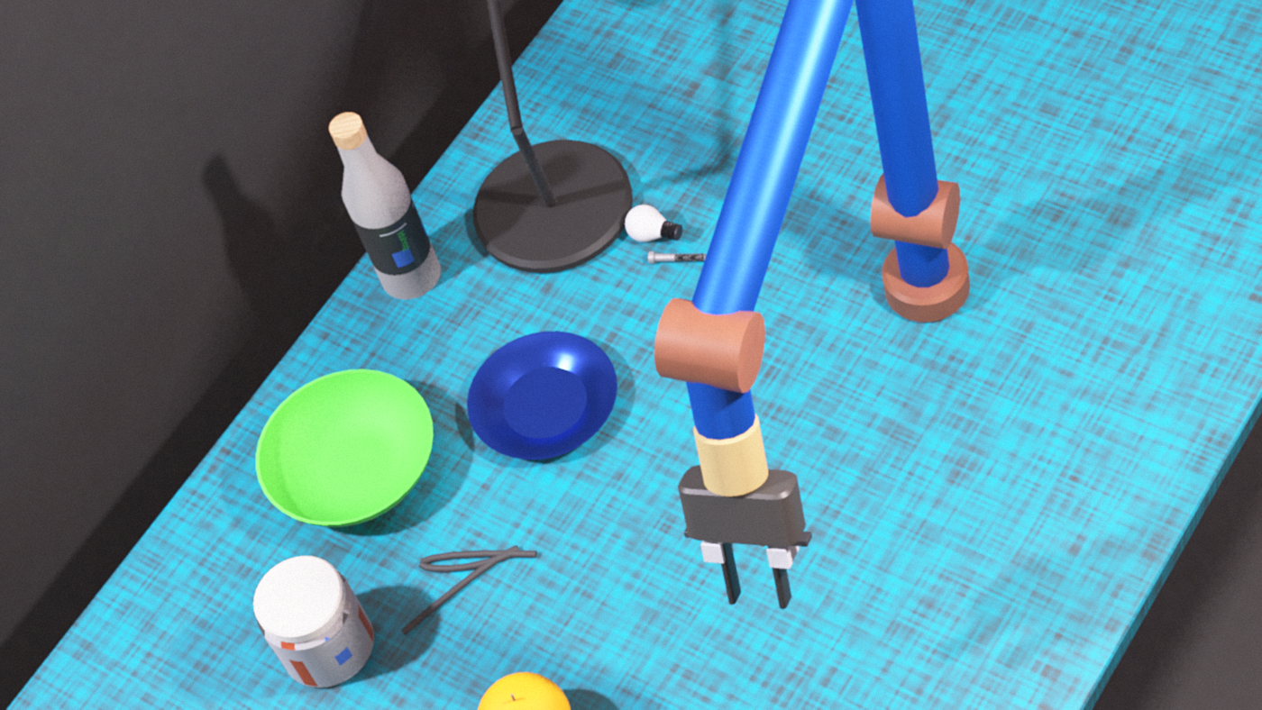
What's the camera depth reading for the plate at [542, 395]? Reply in plain English.
Answer:
Estimated at 231 centimetres.
What's the camera depth reading for the bolt at [674, 257]? Reply in plain English.
Answer:
Estimated at 236 centimetres.
What's the camera depth reading for the bottle at [384, 213]? Reply in plain English.
Answer:
Estimated at 230 centimetres.
What's the camera depth reading for the point at [574, 141]? Reply in plain English.
Answer:
Estimated at 246 centimetres.
What's the camera depth reading for the point at [437, 202]? Reply in plain English.
Answer:
Estimated at 247 centimetres.
What's the camera depth reading for the point at [551, 85]? Reply in plain English.
Answer:
Estimated at 253 centimetres.
